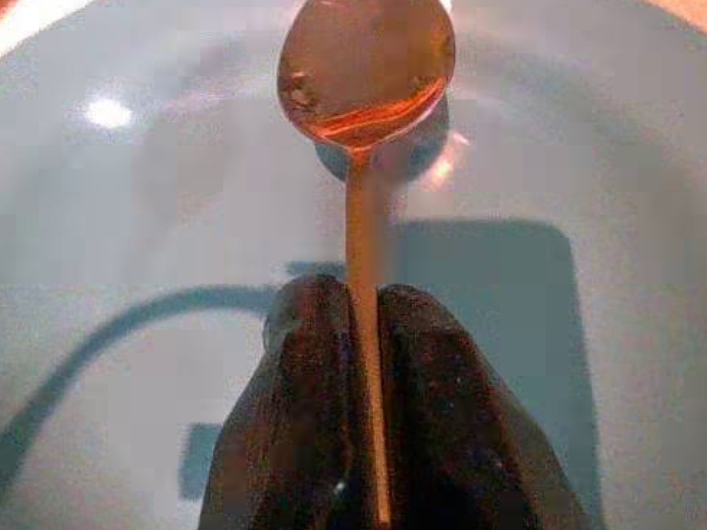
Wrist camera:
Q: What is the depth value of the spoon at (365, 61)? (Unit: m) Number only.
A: 0.127
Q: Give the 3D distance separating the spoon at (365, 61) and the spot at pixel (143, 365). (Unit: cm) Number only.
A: 8.4
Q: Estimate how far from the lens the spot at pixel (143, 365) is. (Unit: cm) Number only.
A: 12.9
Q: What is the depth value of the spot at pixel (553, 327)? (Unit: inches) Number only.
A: 5.0
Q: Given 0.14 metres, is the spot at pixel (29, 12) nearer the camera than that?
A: Nope
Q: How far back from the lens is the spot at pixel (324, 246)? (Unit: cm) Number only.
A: 14.3
